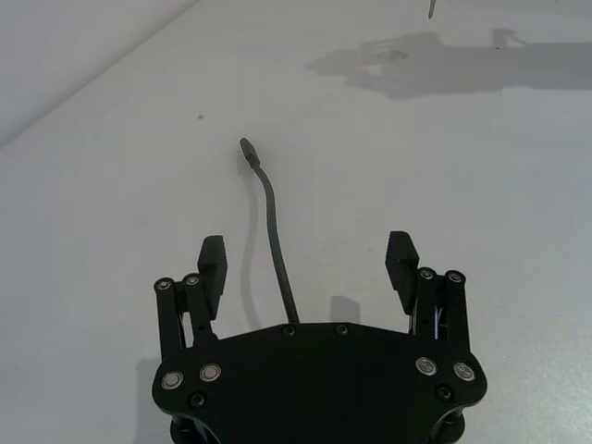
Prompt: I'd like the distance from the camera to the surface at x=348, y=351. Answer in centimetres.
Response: Roughly 11.0 centimetres

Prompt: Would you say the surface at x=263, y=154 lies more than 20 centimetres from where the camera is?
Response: Yep

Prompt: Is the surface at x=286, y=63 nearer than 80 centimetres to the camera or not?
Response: Yep

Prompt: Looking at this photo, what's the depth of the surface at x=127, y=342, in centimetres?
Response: Roughly 25.3 centimetres

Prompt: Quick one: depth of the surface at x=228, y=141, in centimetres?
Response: Roughly 34.6 centimetres

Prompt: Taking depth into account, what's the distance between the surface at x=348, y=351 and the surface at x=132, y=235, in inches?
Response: Roughly 9.8 inches

